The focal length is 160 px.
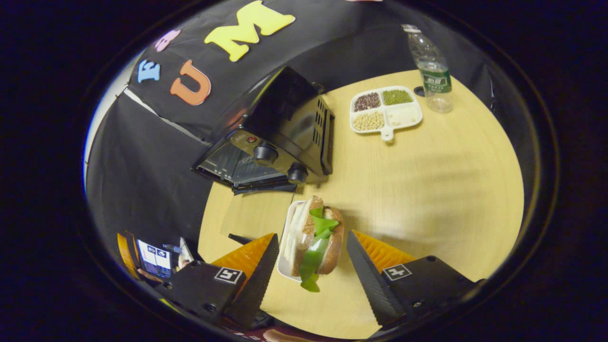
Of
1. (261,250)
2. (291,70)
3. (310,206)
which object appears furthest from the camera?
(291,70)

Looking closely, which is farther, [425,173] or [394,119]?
[394,119]

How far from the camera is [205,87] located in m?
0.51

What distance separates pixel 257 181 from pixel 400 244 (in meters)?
0.34

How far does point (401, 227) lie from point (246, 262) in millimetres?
189

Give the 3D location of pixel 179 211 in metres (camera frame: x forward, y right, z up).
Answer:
(0.882, -1.022, -0.341)

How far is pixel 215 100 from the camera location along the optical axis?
0.60 meters

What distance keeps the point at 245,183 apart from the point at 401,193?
0.37 metres

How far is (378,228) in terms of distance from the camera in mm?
184

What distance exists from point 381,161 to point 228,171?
431 millimetres

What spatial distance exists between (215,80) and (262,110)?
616mm

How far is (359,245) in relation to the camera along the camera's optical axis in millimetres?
108

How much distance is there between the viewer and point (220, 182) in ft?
1.39

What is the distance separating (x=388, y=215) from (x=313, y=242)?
0.399ft

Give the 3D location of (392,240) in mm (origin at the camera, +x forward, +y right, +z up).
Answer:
(163, 117, -101)

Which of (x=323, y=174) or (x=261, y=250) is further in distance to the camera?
(x=323, y=174)

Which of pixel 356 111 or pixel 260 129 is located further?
pixel 356 111

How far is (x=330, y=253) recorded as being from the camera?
0.12m

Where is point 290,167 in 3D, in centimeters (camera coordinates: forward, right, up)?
(24.0, -2.3, 1.3)

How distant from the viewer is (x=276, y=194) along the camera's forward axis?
36.0cm

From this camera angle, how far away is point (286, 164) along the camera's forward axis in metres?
0.23

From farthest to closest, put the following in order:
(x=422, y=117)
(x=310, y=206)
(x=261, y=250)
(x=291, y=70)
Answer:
(x=291, y=70), (x=422, y=117), (x=310, y=206), (x=261, y=250)

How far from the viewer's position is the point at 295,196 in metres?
0.31
